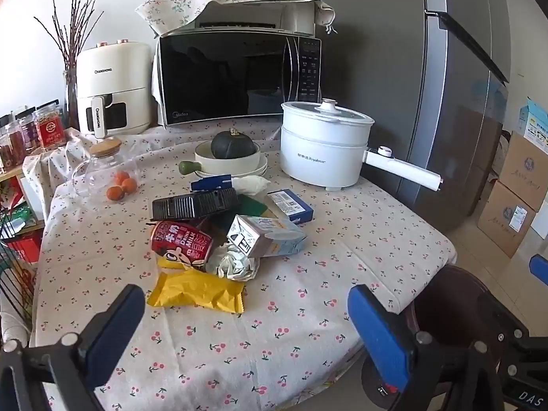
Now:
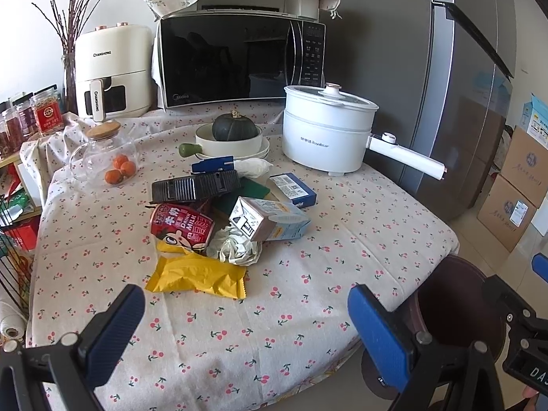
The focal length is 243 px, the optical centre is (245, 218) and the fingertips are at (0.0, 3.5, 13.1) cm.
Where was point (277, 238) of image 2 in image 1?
[274, 254]
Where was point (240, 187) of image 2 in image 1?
[238, 204]
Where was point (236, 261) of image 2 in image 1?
[234, 277]
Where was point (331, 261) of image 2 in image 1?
[328, 276]
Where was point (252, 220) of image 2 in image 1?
[249, 238]
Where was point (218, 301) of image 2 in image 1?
[217, 315]
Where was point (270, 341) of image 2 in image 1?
[267, 354]
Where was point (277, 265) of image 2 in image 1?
[274, 280]
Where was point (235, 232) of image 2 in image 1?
[233, 249]
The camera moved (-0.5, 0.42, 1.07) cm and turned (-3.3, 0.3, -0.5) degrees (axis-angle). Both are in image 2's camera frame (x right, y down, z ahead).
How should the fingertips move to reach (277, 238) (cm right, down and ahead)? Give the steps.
In image 1: (274, 254)
Lens distortion: small
With the camera's turn undone = (274, 254) rotated by (3.3, -0.3, 0.5) degrees = (272, 240)
Parallax in x = 272 - 277 = -5 px, too small to triangulate
Depth ≈ 31.7 cm
Right of the camera = (x - centre x) · depth / focal length = (277 - 245) · 31.7 / 243 = 4.2 cm
Down from the camera = (y - centre y) · depth / focal length = (238 - 218) · 31.7 / 243 = 2.6 cm
Offset = (right, down, depth) - fingertips = (4.2, 2.6, 31.7) - (0.0, 3.5, 13.1) = (4.2, -0.9, 18.6) cm
Would the fingertips close on that exact spot? no
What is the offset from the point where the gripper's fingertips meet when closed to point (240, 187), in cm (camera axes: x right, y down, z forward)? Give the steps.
In image 1: (238, 204)
Lens distortion: small
With the camera's turn undone = (238, 204) rotated by (3.3, -0.3, 0.5) degrees = (237, 190)
Parallax in x = 237 - 240 = -3 px, too small to triangulate
Depth ≈ 38.5 cm
Right of the camera = (x - centre x) · depth / focal length = (240 - 245) · 38.5 / 243 = -0.8 cm
Down from the camera = (y - centre y) · depth / focal length = (187 - 218) · 38.5 / 243 = -4.9 cm
Offset = (right, down, depth) - fingertips = (-0.8, -4.9, 38.5) - (0.0, 3.5, 13.1) = (-0.8, -8.4, 25.4) cm
Would the fingertips close on that exact spot? no
